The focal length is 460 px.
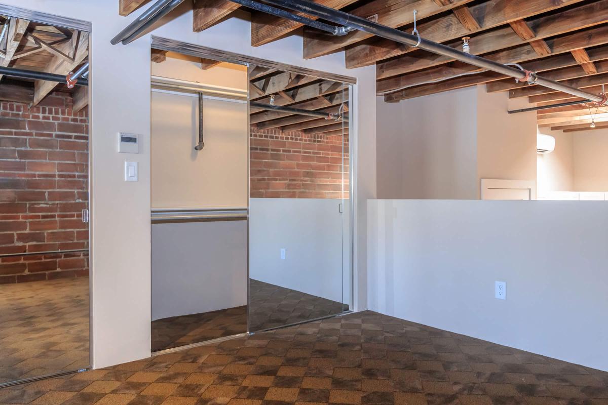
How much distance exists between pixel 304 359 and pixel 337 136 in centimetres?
215

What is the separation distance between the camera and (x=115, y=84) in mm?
3066

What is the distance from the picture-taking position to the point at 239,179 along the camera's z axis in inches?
147

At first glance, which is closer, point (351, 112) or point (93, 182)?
point (93, 182)

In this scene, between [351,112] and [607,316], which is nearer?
[607,316]

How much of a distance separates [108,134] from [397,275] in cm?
277

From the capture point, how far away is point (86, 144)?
118 inches

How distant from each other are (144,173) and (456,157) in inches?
151

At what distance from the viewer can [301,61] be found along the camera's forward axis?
406 cm

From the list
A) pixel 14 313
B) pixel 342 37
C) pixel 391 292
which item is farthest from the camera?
pixel 391 292

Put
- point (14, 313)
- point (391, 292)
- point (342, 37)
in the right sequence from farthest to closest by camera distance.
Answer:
point (391, 292)
point (342, 37)
point (14, 313)

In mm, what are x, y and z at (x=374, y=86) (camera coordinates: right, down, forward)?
(715, -1179, 4684)

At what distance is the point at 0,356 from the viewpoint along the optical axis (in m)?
2.92

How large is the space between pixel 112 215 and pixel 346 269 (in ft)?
7.50

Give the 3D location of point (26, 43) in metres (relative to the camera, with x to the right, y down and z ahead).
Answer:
(-1.70, -0.97, 2.81)

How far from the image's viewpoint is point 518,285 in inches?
135

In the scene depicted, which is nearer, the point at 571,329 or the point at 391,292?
the point at 571,329

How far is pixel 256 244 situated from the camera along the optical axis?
12.6ft

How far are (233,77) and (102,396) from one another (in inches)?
95.1

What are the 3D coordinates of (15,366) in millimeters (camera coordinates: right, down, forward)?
(-1828, 1040, 2918)

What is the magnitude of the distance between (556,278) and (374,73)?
2.57m

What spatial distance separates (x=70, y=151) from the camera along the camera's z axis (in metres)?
2.95

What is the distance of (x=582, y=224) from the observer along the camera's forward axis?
312 cm
